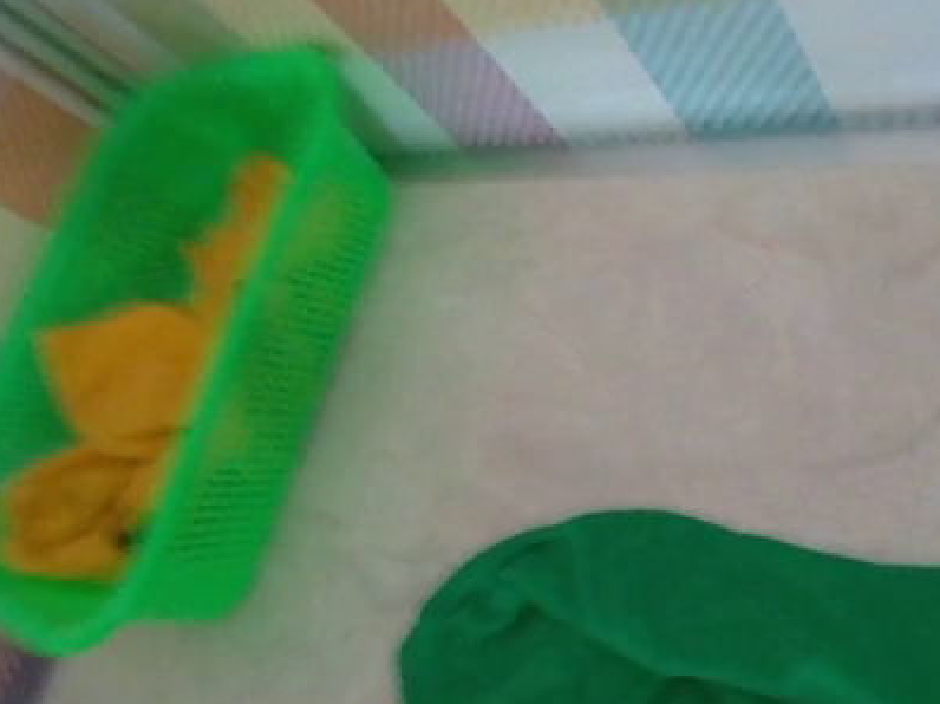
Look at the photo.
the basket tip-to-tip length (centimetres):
37.1
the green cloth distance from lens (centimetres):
39.8
